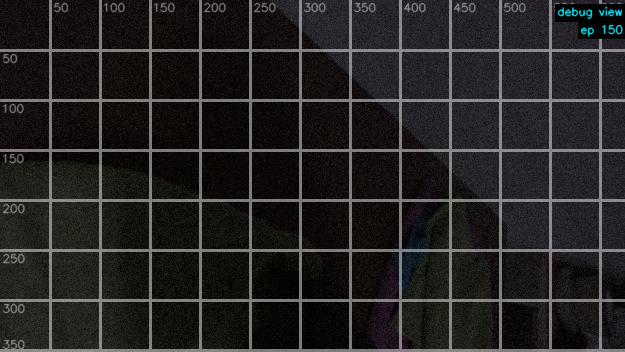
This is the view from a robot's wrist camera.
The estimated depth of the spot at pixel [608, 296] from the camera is 923 millimeters.
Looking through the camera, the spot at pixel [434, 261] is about 446 millimeters away.
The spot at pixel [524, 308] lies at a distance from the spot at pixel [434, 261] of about 770 millimeters.
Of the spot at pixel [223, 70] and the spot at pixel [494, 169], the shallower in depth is the spot at pixel [223, 70].
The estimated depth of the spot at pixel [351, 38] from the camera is 388 millimeters.
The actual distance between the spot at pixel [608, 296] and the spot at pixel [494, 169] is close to 698 millimeters.
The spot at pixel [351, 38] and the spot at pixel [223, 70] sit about 174 millimeters from each other.
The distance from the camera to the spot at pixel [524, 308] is 978 millimeters.
